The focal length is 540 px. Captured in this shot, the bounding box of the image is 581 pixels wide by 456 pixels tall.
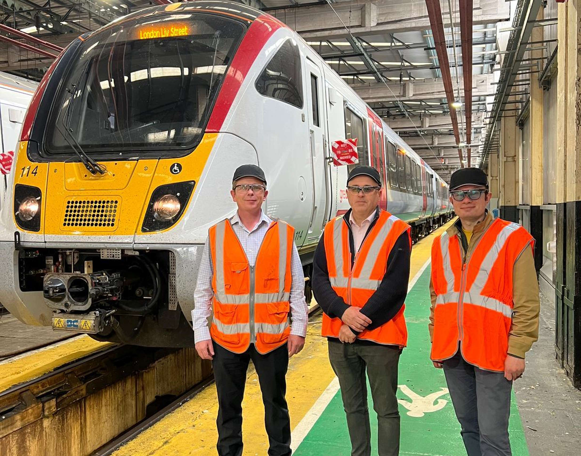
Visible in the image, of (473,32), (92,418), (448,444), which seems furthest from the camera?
(473,32)

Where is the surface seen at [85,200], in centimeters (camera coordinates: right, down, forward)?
(-146, -19, 381)

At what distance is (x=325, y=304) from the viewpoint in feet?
9.44

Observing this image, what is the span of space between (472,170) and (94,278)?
2540mm

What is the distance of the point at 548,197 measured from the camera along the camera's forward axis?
10656mm

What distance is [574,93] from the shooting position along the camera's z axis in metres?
4.53

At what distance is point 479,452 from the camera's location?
2.74 metres

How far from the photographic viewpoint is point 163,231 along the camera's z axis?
3557 millimetres

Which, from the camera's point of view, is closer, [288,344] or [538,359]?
[288,344]

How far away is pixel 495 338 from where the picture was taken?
8.28ft

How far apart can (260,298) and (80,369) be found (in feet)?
9.55

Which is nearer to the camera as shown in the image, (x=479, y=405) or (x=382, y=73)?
(x=479, y=405)

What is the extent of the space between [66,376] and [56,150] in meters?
2.05

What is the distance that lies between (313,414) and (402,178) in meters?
10.0

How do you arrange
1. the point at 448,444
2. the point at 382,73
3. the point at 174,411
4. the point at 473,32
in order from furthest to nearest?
1. the point at 382,73
2. the point at 473,32
3. the point at 174,411
4. the point at 448,444

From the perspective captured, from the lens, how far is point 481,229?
2.65 metres

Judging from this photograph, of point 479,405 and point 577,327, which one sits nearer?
point 479,405

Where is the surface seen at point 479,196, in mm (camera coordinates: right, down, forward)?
(926, -154, 2627)

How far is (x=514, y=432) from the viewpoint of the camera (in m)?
3.72

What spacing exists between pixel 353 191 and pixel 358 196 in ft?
0.13

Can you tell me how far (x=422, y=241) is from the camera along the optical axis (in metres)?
19.8

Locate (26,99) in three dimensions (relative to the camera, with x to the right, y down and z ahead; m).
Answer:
(-4.52, -2.21, 9.16)

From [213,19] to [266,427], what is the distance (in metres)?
3.20
